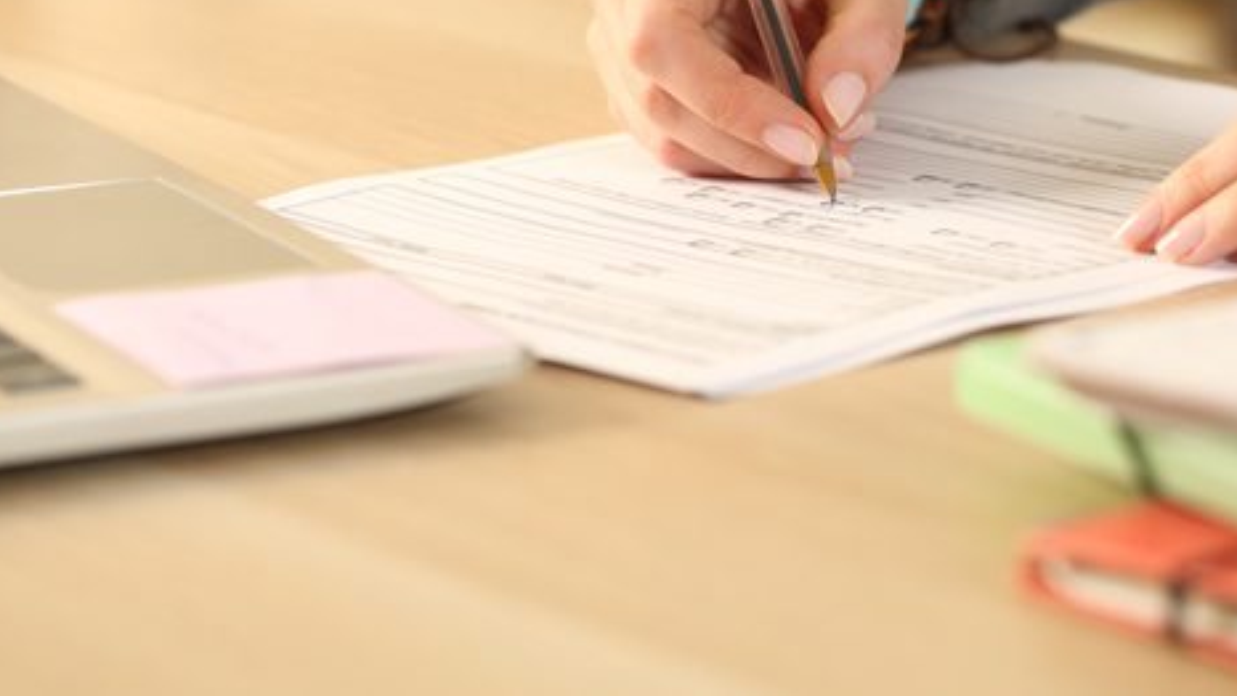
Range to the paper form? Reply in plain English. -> Estimated at 96.8 cm.
